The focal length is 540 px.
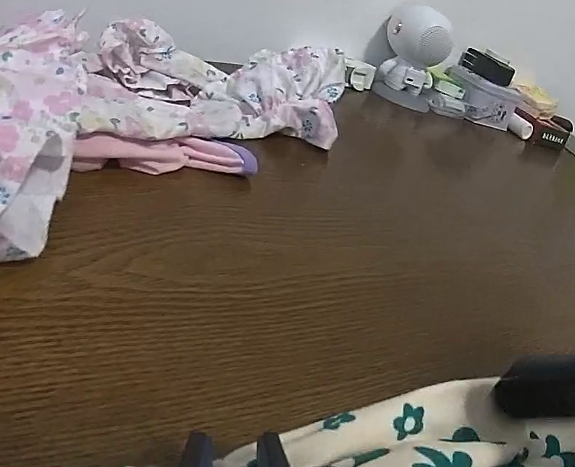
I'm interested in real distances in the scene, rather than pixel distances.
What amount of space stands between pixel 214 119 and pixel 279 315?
0.180m

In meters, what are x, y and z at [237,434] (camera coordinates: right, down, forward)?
(-0.018, 0.072, 0.184)

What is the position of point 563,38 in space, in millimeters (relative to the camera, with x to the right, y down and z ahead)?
(487, -359, 823)

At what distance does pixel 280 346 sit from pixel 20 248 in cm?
12.1

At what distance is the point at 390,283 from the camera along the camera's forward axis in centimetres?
30.1

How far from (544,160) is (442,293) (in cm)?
52.4

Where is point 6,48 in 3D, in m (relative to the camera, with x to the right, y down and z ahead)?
(-0.170, -0.123, 0.292)

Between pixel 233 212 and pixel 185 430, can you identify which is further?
pixel 233 212

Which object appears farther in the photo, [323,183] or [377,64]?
[377,64]

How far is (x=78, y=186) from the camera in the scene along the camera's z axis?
288 mm

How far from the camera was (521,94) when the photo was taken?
2.691ft

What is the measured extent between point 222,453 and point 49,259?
0.122 meters

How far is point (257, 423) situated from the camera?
0.191m

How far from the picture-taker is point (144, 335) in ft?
0.691

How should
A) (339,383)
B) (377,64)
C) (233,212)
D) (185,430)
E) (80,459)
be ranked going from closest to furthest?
1. (80,459)
2. (185,430)
3. (339,383)
4. (233,212)
5. (377,64)

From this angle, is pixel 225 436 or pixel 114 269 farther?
pixel 114 269

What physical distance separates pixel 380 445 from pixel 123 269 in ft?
0.456

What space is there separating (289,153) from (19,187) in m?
0.229

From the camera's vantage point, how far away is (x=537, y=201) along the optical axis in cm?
53.9

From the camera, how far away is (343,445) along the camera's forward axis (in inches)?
6.63

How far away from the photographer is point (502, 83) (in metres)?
0.740

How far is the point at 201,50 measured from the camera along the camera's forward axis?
0.582 metres

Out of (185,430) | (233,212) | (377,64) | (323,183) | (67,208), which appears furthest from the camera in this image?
(377,64)
